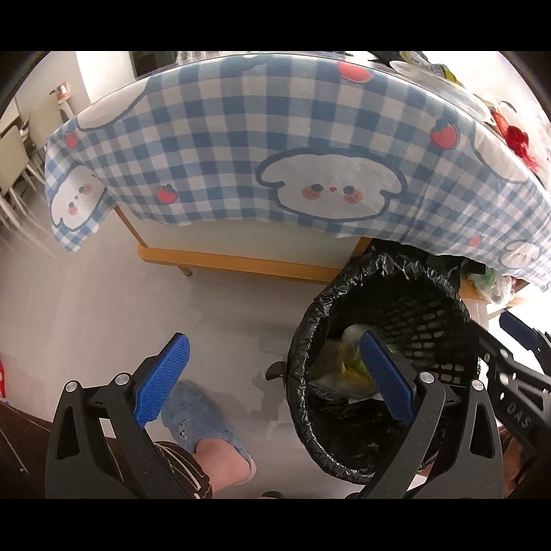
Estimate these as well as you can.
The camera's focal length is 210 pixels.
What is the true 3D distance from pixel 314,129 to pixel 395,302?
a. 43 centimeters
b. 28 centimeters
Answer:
b. 28 centimeters
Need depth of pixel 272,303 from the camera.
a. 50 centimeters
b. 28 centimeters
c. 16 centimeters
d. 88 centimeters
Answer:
a. 50 centimeters
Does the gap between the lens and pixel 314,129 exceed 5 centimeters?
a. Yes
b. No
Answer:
a. Yes
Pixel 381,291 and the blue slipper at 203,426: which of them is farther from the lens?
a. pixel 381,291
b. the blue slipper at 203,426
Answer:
b. the blue slipper at 203,426
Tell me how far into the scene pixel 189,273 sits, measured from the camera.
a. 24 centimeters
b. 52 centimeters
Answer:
b. 52 centimeters
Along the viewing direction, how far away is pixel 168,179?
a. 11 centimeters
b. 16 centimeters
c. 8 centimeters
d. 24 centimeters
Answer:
b. 16 centimeters
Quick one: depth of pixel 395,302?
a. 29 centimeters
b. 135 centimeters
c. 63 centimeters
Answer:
a. 29 centimeters
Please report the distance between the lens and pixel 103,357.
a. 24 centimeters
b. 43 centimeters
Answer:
b. 43 centimeters
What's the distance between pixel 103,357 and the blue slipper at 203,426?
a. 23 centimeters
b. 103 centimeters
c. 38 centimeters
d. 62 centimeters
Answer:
c. 38 centimeters
